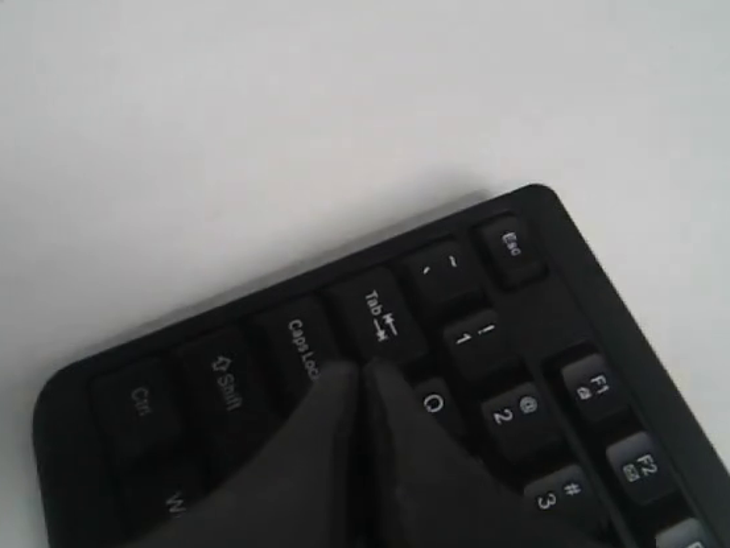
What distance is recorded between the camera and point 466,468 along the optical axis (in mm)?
80

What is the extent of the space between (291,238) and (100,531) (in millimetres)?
85

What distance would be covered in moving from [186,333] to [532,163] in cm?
11.2

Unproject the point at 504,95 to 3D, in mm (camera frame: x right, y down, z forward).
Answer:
(44, -56, 203)

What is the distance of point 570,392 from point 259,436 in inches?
2.78

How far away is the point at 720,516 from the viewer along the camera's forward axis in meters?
0.143

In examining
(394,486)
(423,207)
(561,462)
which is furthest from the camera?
(423,207)

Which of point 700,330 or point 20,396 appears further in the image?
point 700,330

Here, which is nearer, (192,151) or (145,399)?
(145,399)

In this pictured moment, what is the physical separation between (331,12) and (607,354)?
13.5 centimetres

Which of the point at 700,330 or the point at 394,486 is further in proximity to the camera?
the point at 700,330

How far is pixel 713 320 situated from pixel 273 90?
0.467 feet

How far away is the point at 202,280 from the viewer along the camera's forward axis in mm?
174

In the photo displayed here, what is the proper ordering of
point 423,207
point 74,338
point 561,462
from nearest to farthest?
1. point 561,462
2. point 74,338
3. point 423,207

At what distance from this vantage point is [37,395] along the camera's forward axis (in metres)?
0.161

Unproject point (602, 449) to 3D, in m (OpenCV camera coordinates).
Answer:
(0.052, 0.038, 0.145)

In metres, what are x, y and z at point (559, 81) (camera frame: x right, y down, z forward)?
(0.061, -0.061, 0.207)

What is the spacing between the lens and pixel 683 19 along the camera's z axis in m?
0.220

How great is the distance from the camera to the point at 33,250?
0.174m

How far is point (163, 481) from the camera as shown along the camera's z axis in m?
0.140

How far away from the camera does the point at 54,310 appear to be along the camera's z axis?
0.169m

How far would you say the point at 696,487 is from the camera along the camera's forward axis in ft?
0.476

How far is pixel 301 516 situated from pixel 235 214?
0.128 metres
